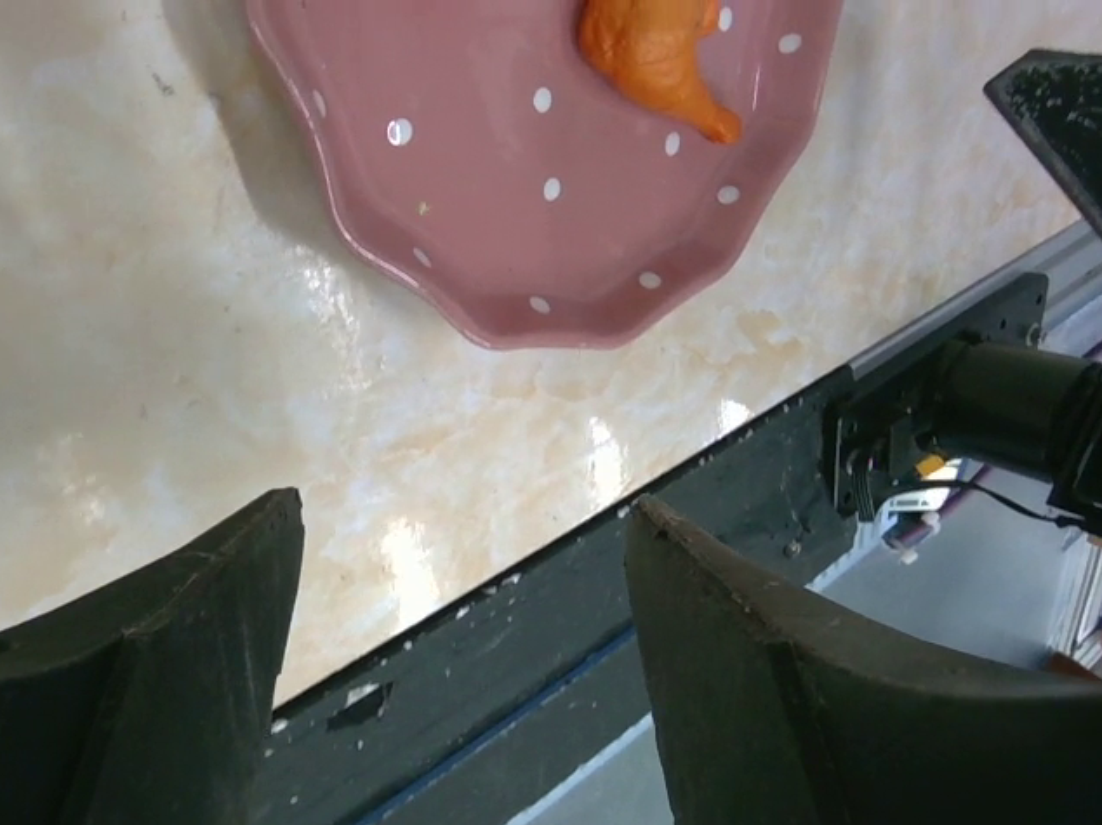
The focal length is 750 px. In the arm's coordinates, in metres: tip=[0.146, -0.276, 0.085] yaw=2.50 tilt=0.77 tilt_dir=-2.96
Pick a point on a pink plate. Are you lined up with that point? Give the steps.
Pink plate: at (537, 200)
Going straight down, the gripper lands at: (306, 410)
Error right in the picture ≈ 0.070 m
Error up in the picture ≈ 0.055 m
Picture right, in the arm's axes = (cos(yaw), sin(yaw)) = (cos(2.50), sin(2.50)) = (-0.801, 0.598)
Picture up, in the arm's axes = (-sin(yaw), cos(yaw)) = (-0.598, -0.801)
Move = error right × picture right + error up × picture up = 0.070 × (-0.801, 0.598) + 0.055 × (-0.598, -0.801) = (-0.089, -0.002) m
New position = tip + move = (0.146, -0.276) + (-0.089, -0.002) = (0.057, -0.278) m
Length of the move = √((-0.089)² + (-0.002)²) = 0.089 m
Lined up (within 0.02 m)? 0.089 ≥ 0.02, so no
